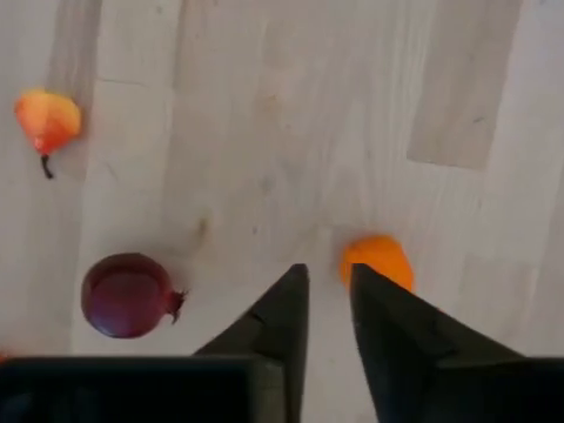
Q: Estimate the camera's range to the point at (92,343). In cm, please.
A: 23.9 cm
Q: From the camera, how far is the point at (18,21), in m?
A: 0.220 m
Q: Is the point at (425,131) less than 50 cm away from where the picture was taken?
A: yes
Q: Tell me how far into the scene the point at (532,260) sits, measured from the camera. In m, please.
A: 0.229 m
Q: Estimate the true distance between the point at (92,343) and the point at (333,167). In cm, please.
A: 18.6 cm
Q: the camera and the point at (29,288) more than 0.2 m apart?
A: yes
